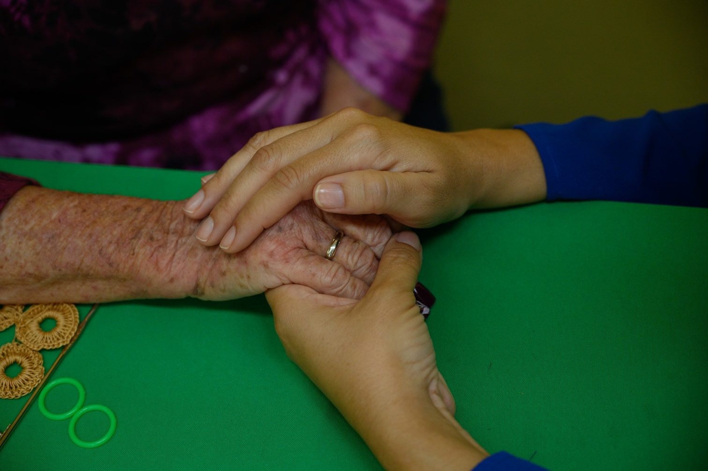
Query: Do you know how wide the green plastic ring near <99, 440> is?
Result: around 0.027 metres
